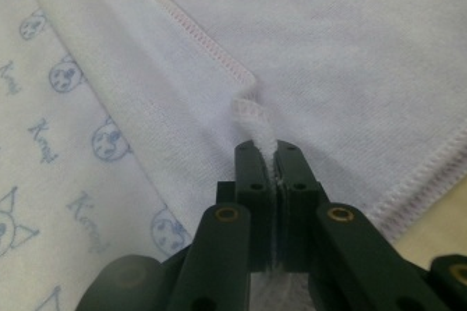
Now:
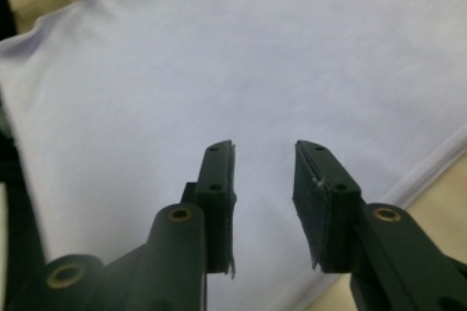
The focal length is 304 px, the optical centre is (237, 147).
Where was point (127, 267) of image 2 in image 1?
on the gripper
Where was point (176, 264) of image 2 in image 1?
on the gripper
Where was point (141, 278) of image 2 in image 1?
on the gripper
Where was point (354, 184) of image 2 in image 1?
on the gripper
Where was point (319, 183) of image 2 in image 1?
on the gripper
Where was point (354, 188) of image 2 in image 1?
on the gripper
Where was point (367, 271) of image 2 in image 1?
on the gripper
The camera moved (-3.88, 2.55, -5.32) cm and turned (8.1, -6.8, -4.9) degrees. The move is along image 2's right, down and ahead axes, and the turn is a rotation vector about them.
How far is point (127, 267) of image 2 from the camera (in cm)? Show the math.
In image 1: it moves with the camera, so can't triangulate
Estimated depth ≈ 6.2 cm
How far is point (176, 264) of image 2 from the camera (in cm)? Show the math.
In image 1: it moves with the camera, so can't triangulate
Estimated depth ≈ 5.5 cm
